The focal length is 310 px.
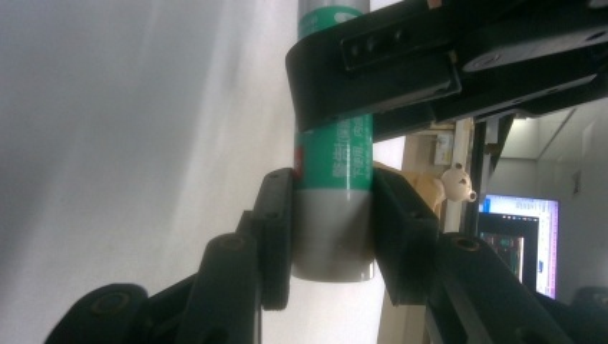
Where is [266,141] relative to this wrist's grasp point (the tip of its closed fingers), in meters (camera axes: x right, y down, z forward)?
(-0.029, -0.023, 0.057)

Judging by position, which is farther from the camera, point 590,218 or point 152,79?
point 590,218

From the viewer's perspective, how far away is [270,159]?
0.17m

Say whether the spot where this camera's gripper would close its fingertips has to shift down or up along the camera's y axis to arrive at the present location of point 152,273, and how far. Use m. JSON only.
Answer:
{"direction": "down", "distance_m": 0.030}

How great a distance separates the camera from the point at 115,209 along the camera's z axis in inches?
3.90

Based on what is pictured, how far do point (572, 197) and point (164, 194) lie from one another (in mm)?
4123

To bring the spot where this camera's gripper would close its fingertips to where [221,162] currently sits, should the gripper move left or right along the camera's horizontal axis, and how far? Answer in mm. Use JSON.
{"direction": "left", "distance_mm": 46}

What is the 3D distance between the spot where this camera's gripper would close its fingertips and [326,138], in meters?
0.04

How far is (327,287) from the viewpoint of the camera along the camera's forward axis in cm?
27.0

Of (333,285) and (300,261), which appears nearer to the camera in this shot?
(300,261)

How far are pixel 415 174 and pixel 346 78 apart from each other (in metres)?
0.24

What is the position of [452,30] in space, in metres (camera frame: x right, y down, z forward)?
(0.030, -0.028, 0.062)

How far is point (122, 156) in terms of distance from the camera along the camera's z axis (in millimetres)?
100

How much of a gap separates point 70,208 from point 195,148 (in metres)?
0.05

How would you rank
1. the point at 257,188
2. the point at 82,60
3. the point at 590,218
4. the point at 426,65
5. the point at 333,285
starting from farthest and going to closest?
the point at 590,218 > the point at 333,285 > the point at 257,188 > the point at 82,60 > the point at 426,65

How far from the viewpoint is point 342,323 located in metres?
0.31

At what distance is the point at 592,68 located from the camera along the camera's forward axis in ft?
0.32

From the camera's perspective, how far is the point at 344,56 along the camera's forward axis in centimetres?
6.2

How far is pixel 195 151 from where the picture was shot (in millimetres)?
127

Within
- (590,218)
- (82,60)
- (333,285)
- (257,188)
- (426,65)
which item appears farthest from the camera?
(590,218)

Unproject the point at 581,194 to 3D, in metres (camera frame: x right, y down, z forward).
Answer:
(2.797, 0.223, 3.111)

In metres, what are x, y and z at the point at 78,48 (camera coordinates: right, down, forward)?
(-0.062, -0.034, 0.086)

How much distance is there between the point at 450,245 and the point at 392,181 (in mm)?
24

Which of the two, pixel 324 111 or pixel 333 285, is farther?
pixel 333 285

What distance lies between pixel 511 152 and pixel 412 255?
13.647 ft

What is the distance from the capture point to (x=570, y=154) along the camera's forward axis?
10.581 feet

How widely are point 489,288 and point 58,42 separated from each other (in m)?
0.11
